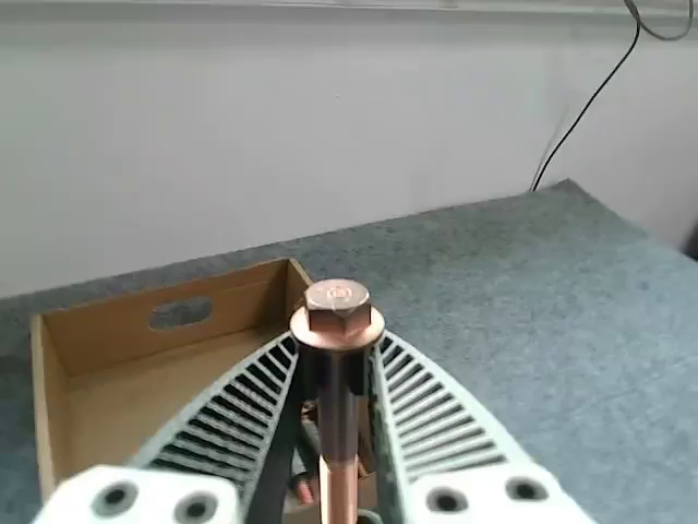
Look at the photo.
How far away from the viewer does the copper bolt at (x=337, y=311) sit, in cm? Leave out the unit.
10.9

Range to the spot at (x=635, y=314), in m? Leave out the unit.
0.484

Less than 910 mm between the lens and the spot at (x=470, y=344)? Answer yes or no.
yes

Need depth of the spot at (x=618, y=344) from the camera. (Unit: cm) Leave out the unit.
44.5

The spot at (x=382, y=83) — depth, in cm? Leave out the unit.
48.9

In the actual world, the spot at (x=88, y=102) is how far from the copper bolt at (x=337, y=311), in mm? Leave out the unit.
356

